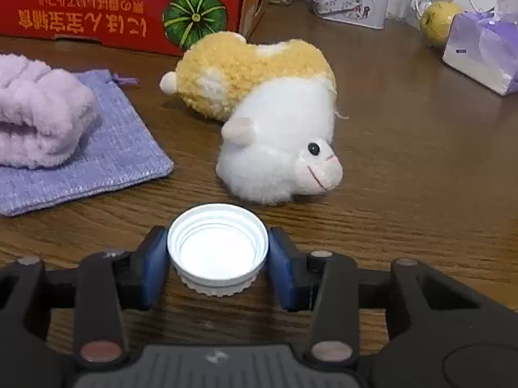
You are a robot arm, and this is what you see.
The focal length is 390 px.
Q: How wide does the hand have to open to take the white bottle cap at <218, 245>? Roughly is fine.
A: 0.03 meters
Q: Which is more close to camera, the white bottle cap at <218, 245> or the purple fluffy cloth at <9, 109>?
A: the white bottle cap
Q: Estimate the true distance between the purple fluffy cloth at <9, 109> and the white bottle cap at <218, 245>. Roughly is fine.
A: 0.13 meters
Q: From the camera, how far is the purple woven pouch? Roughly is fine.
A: 0.22 meters
